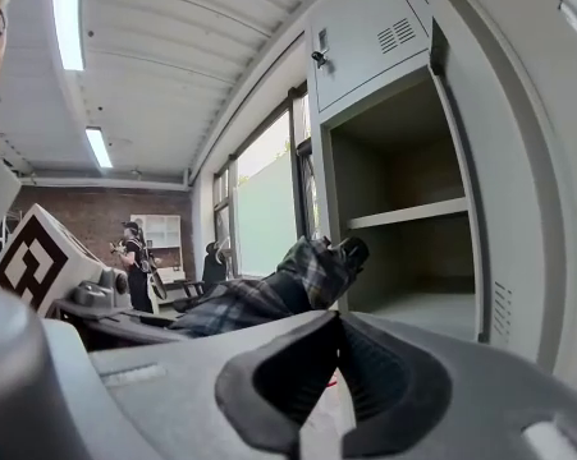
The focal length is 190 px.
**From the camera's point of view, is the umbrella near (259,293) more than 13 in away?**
No.

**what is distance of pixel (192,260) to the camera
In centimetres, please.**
420.6 cm.

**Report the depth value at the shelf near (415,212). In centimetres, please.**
26.7 cm.

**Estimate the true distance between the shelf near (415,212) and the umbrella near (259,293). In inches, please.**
10.5 in.

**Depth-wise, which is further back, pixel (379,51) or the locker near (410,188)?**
The locker near (410,188).

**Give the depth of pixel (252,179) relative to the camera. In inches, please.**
98.9 in.

